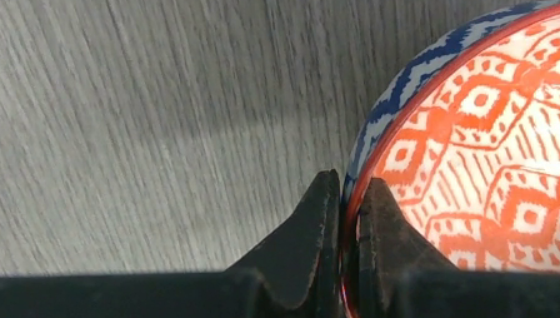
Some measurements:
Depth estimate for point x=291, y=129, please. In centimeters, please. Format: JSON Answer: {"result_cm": 16.5}
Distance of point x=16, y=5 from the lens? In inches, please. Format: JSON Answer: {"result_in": 5.2}
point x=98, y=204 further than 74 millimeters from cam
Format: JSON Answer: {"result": true}
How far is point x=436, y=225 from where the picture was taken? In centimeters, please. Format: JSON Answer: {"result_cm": 17.2}
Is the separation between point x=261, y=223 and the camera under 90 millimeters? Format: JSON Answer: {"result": false}
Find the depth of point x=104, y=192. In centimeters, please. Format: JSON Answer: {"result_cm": 16.0}
